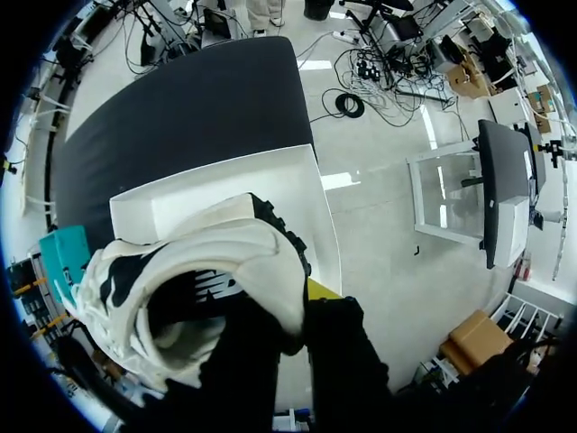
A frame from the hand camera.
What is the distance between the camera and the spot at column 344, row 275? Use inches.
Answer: Its depth is about 48.1 inches.
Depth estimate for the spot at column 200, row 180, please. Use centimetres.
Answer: Close to 32.7 centimetres.
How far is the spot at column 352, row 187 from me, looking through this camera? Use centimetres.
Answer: The camera is 118.2 centimetres from the spot at column 352, row 187.
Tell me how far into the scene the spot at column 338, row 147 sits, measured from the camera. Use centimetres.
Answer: The camera is 115.5 centimetres from the spot at column 338, row 147.
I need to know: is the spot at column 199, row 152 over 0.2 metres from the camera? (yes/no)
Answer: yes
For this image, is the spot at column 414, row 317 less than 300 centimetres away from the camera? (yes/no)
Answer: yes
